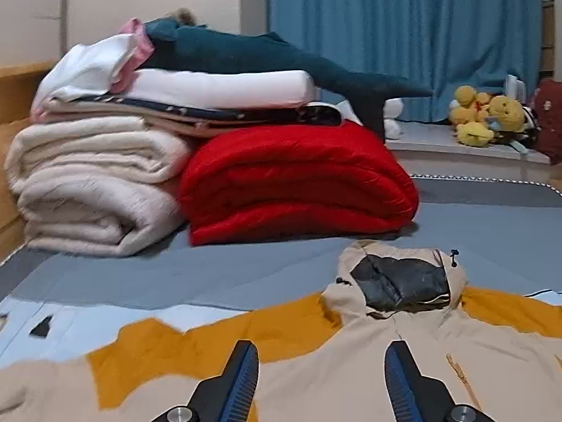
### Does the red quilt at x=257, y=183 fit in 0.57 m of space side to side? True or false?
True

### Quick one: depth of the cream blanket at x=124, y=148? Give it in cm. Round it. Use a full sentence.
The cream blanket at x=124, y=148 appears at a camera distance of 74 cm.

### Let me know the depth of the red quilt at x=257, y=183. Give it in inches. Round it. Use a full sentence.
The red quilt at x=257, y=183 appears at a camera distance of 30 in.

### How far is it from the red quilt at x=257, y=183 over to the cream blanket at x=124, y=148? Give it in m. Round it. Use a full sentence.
Measured in 3D, the distance from the red quilt at x=257, y=183 to the cream blanket at x=124, y=148 is 0.38 m.

